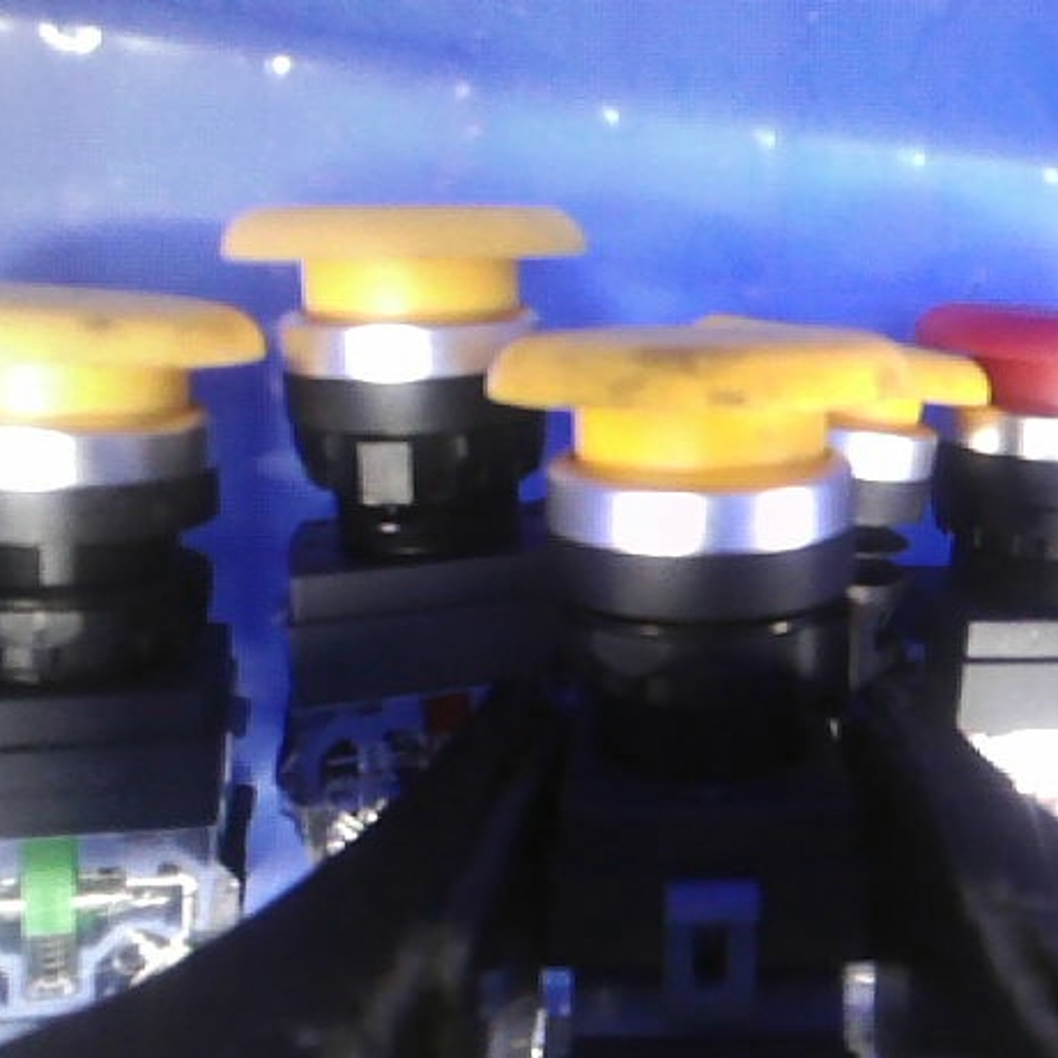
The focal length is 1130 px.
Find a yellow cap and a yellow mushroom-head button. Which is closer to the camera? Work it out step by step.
Yellow cap: pixel (376, 263), depth ≈ 11.4 cm
Yellow mushroom-head button: pixel (681, 403), depth ≈ 8.8 cm
Depths: 8.8 < 11.4
Closer to the camera: yellow mushroom-head button
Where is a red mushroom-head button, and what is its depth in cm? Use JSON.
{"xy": [1054, 362], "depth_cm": 13.9}
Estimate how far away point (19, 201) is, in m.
0.133
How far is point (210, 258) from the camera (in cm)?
14.0
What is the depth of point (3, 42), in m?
0.128
